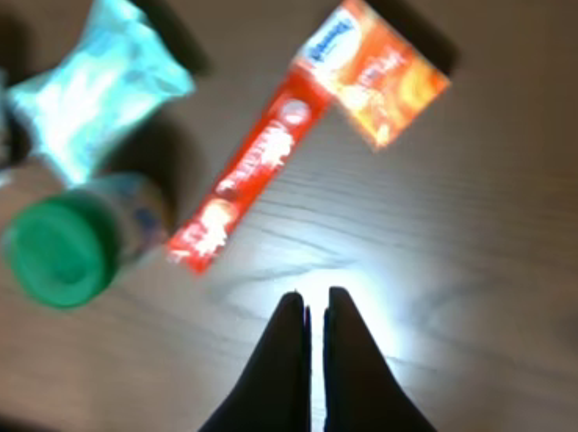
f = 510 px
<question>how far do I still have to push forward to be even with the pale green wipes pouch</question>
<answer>23.7 centimeters</answer>
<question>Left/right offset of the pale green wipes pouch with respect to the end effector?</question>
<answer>left 14.8 centimeters</answer>
